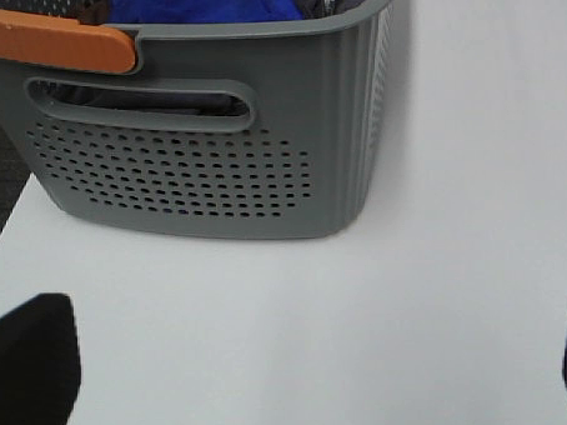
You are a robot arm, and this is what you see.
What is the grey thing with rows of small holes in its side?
A plastic basket
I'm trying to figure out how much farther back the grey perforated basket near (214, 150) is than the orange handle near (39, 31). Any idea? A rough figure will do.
63 millimeters.
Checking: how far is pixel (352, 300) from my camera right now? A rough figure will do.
405 millimeters.
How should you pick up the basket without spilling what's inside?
Grip it firmly by the rim or handle opening and keep it level as you lift.
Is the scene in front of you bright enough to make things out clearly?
Yes, the scene is well lit and things are easy to make out.
